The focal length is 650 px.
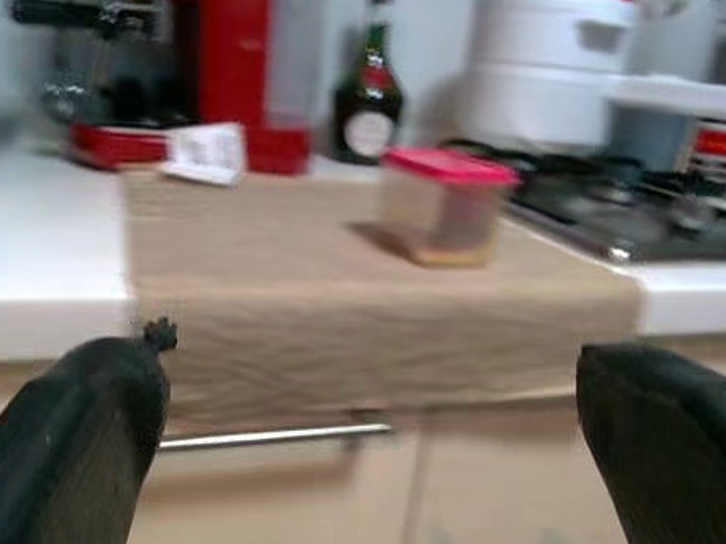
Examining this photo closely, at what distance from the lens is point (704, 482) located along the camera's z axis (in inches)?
2.80

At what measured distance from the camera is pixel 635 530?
8.7 cm

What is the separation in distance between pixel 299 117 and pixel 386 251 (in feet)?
0.965

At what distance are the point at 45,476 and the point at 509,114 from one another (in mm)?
786

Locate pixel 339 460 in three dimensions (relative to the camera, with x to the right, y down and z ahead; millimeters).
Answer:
(-17, 130, 444)

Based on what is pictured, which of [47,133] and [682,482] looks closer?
[682,482]

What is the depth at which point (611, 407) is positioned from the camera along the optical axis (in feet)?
0.303

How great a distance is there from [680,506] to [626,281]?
1.380 ft

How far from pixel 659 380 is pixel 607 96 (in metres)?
0.791

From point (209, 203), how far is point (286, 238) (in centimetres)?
11.4

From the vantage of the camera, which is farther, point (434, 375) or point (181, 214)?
point (181, 214)

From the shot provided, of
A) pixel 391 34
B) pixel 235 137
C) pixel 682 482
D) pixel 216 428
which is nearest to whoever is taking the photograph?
pixel 682 482

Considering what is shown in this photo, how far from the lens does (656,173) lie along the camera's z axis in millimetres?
785

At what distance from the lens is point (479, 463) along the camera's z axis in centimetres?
48.8

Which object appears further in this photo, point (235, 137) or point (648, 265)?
point (235, 137)

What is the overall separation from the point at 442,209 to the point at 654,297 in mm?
165

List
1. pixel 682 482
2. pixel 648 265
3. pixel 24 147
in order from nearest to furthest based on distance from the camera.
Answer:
pixel 682 482 → pixel 648 265 → pixel 24 147

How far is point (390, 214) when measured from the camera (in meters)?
0.479

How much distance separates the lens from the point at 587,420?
102 millimetres

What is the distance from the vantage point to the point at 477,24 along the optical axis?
0.807 m

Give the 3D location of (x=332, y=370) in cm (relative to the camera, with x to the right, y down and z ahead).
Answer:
(-1.8, 6.0, 38.9)

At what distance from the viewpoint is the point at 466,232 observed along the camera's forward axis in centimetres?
44.6

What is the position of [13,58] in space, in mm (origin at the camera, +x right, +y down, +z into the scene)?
(-435, -267, 789)
